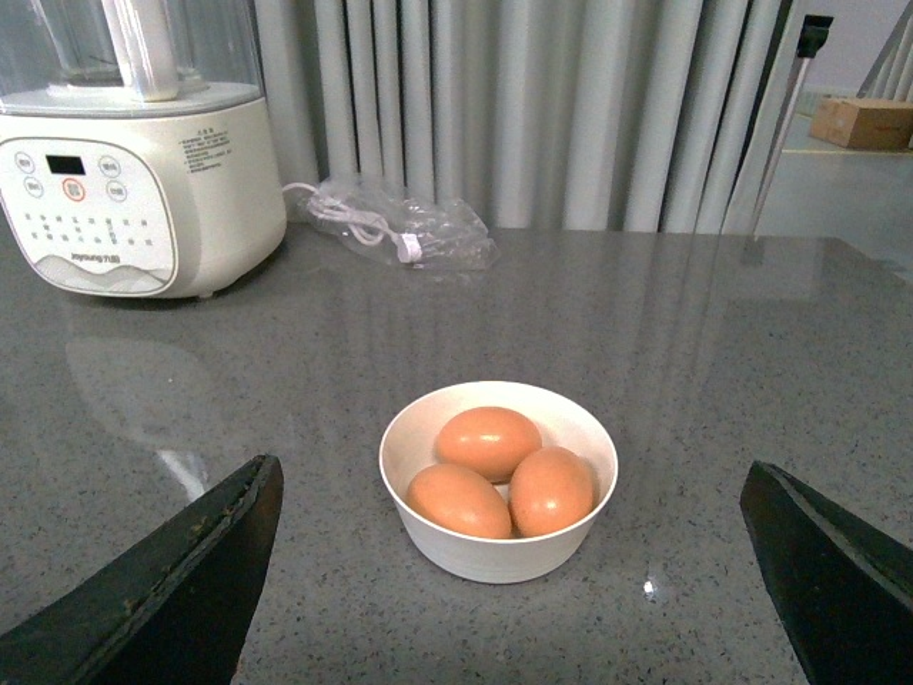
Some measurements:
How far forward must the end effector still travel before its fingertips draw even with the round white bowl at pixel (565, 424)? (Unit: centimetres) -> around 17.7 cm
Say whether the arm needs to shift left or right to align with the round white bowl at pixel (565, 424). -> right
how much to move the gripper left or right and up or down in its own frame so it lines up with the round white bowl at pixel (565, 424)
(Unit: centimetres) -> 5.1 cm right and 12.4 cm down
